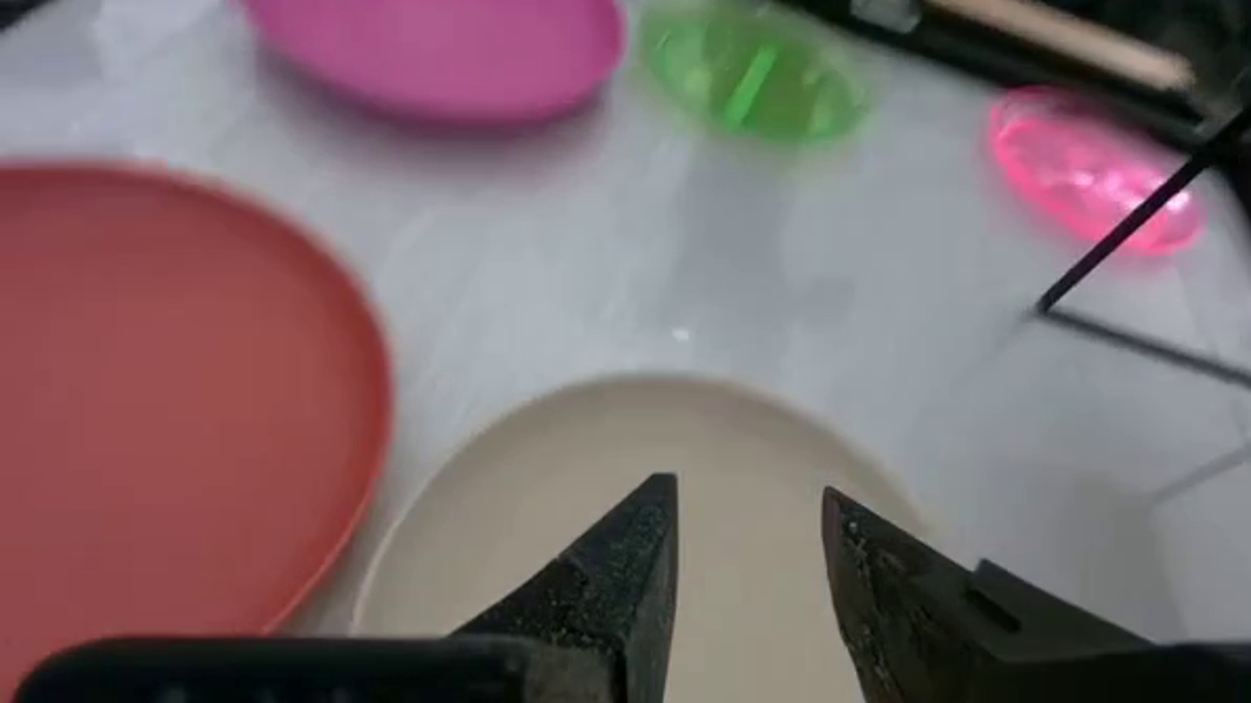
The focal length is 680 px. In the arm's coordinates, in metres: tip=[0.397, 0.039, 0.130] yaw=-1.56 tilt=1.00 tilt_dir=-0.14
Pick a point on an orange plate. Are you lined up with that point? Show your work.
Orange plate: at (198, 387)
Going straight down, the gripper lands at: (611, 678)
Offset right in the image ≈ -0.148 m
Offset up in the image ≈ 0.083 m
Image right, in the arm's axes = (cos(yaw), sin(yaw)) = (cos(-1.56), sin(-1.56)) = (0.011, -1.000)
Image up, in the arm's axes = (-sin(yaw), cos(yaw)) = (1.000, 0.011)
Move = offset right × image right + offset up × image up = -0.148 × (0.011, -1.000) + 0.083 × (1.000, 0.011) = (0.081, 0.149) m
Goal = tip + move = (0.397, 0.039) + (0.081, 0.149) = (0.478, 0.188) m
Length of the move = √(0.081² + 0.149²) = 0.170 m
Lined up (within 0.02 m)? 0.170 ≥ 0.02, so no
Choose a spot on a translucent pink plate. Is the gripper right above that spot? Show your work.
Translucent pink plate: at (477, 61)
Going straight down, the gripper lands at: (611, 678)
Offset right in the image ≈ -0.092 m
Offset up in the image ≈ 0.302 m
Image right, in the arm's axes = (cos(yaw), sin(yaw)) = (cos(-1.56), sin(-1.56)) = (0.011, -1.000)
Image up, in the arm's axes = (-sin(yaw), cos(yaw)) = (1.000, 0.011)
Move = offset right × image right + offset up × image up = -0.092 × (0.011, -1.000) + 0.302 × (1.000, 0.011) = (0.301, 0.095) m
Goal = tip + move = (0.397, 0.039) + (0.301, 0.095) = (0.698, 0.134) m
Length of the move = √(0.301² + 0.095²) = 0.316 m
Lined up (within 0.02 m)? 0.316 ≥ 0.02, so no
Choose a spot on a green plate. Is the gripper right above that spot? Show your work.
Green plate: at (729, 61)
Going straight down, the gripper lands at: (611, 678)
Offset right in the image ≈ 0.053 m
Offset up in the image ≈ 0.366 m
Image right, in the arm's axes = (cos(yaw), sin(yaw)) = (cos(-1.56), sin(-1.56)) = (0.011, -1.000)
Image up, in the arm's axes = (-sin(yaw), cos(yaw)) = (1.000, 0.011)
Move = offset right × image right + offset up × image up = 0.053 × (0.011, -1.000) + 0.366 × (1.000, 0.011) = (0.367, -0.049) m
Goal = tip + move = (0.397, 0.039) + (0.367, -0.049) = (0.764, -0.010) m
Length of the move = √(0.367² + (-0.049)²) = 0.370 m
Lined up (within 0.02 m)? 0.370 ≥ 0.02, so no
